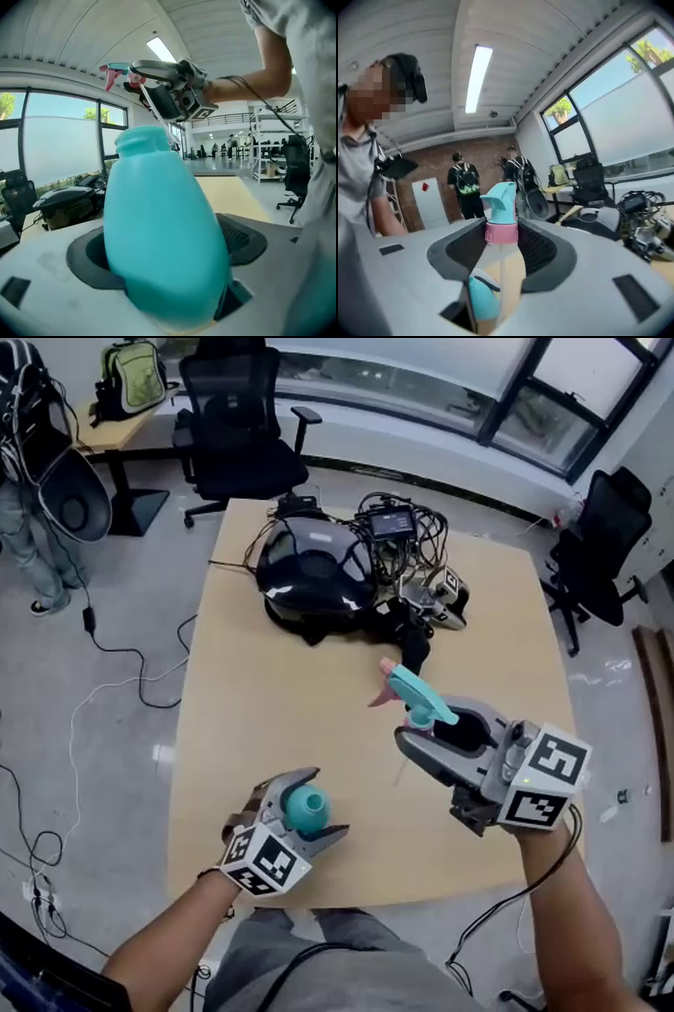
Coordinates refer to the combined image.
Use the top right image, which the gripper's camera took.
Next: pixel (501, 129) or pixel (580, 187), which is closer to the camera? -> pixel (580, 187)
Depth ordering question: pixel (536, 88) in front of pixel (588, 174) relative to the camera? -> no
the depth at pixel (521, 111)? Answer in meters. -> 2.68 m
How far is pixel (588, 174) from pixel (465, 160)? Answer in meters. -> 2.78 m
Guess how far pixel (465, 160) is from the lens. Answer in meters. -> 2.60 m
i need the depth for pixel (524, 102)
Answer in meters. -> 2.37 m
